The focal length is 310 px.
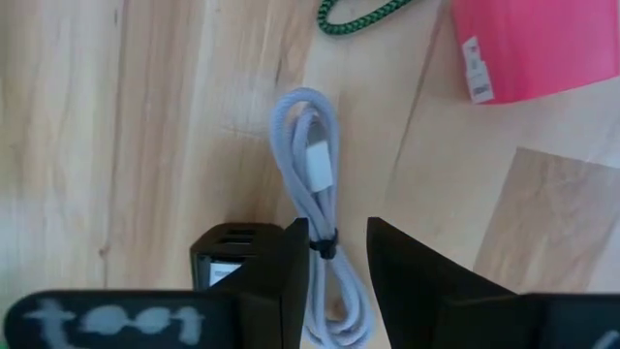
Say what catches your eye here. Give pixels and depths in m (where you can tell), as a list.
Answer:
- small black block (225, 264): 0.112 m
- red-pink block (542, 44): 0.084 m
- coiled white cable (318, 165)
- black tie (325, 244)

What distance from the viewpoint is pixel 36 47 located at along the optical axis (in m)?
0.133

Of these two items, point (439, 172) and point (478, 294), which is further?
point (439, 172)

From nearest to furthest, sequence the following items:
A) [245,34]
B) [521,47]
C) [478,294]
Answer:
1. [478,294]
2. [521,47]
3. [245,34]

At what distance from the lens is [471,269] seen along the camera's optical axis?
0.132 m

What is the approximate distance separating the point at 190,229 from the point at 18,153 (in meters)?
0.089

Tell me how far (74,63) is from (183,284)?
0.109 metres

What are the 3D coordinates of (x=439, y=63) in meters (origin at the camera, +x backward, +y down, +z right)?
(-0.117, -0.043, 0.048)

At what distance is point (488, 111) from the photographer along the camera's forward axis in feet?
0.389

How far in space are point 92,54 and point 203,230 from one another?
0.088m

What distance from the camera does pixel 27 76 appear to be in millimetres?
137

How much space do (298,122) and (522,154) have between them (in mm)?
87

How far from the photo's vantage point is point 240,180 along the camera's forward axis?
0.136 m

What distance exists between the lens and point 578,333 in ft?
0.118

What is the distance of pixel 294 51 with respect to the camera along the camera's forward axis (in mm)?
122

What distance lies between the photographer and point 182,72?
0.421 feet

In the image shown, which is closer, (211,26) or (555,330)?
(555,330)

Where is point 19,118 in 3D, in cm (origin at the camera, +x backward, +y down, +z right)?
(-14.1, -2.7, -13.3)
